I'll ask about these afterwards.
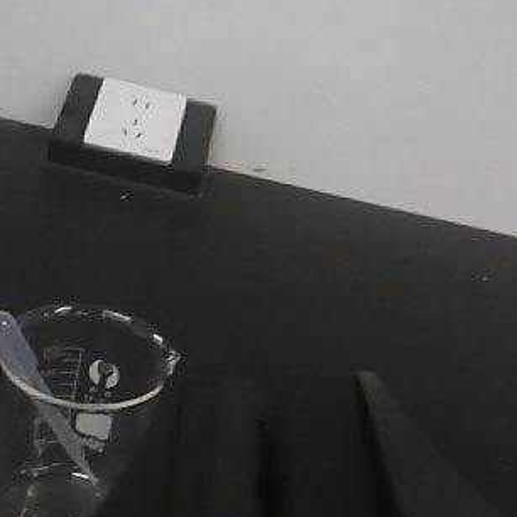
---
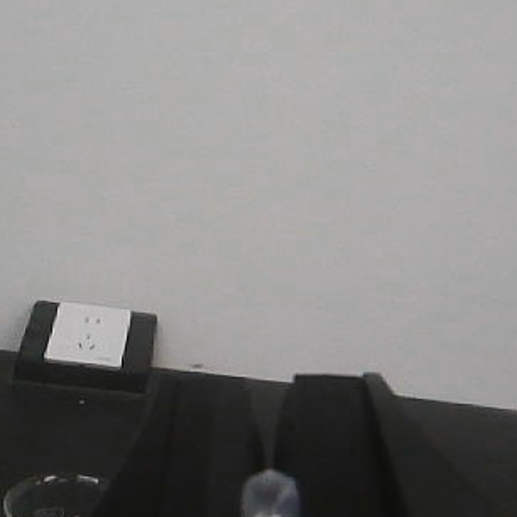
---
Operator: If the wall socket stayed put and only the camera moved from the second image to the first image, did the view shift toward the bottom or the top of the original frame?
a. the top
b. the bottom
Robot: b. the bottom
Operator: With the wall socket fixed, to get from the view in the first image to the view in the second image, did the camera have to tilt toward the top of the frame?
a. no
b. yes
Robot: b. yes
